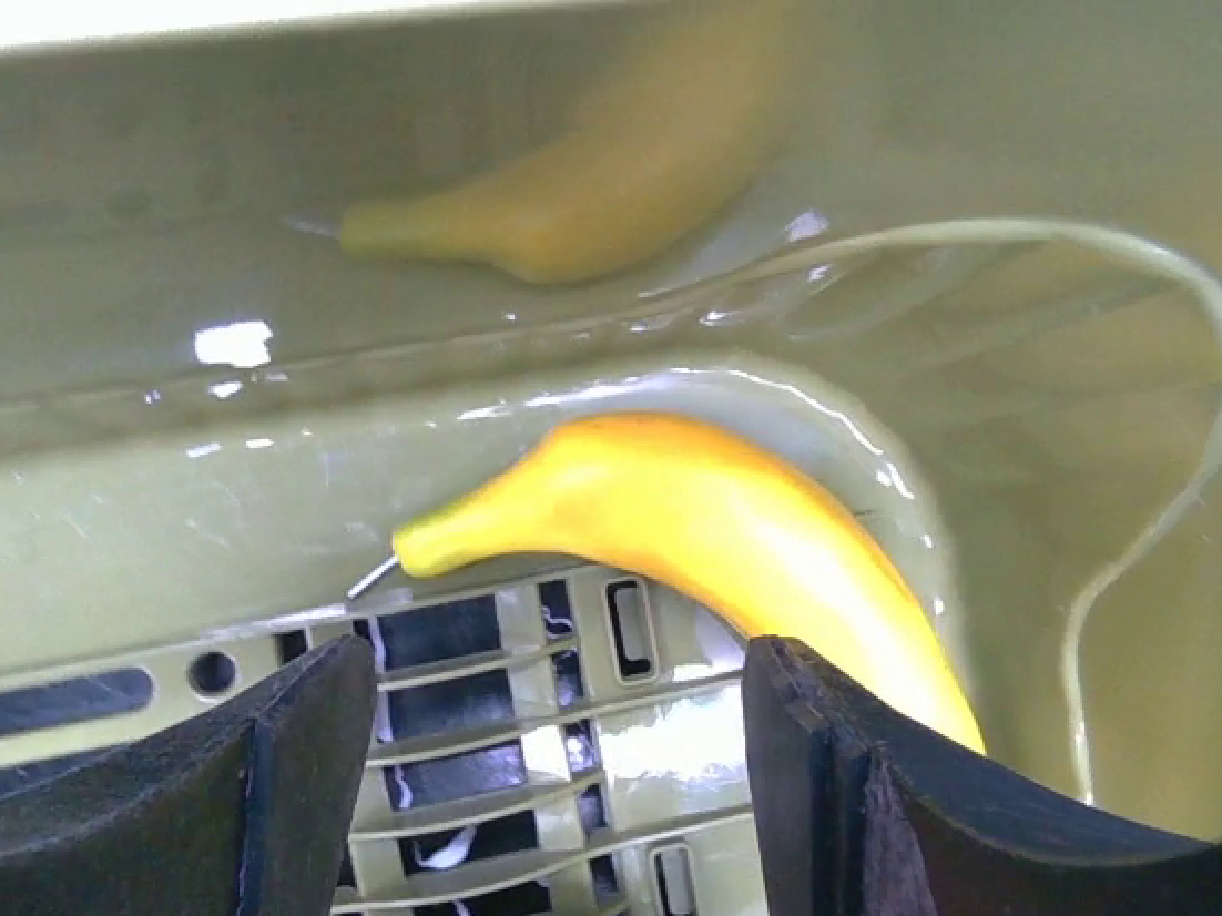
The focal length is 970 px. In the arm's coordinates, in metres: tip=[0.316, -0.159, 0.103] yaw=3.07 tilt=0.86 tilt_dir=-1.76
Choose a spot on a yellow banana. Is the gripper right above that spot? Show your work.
Yellow banana: at (644, 493)
Where the gripper would land: (526, 612)
Gap right in the picture: about 0.021 m
Gap up in the picture: about 0.026 m
Picture right, in the arm's axes = (cos(yaw), sin(yaw)) = (cos(3.07), sin(3.07)) = (-0.997, 0.072)
Picture up, in the arm's axes = (-sin(yaw), cos(yaw)) = (-0.072, -0.997)
Move = gap right * picture right + gap up * picture up = 0.021 * (-0.997, 0.072) + 0.026 * (-0.072, -0.997) = (-0.023, -0.024) m
Target = tip + move = (0.316, -0.159) + (-0.023, -0.024) = (0.293, -0.183) m
Length of the move = sqrt((-0.023)^2 + (-0.024)^2) = 0.033 m
Lined up (within 0.02 m)? 0.033 >= 0.02, so no
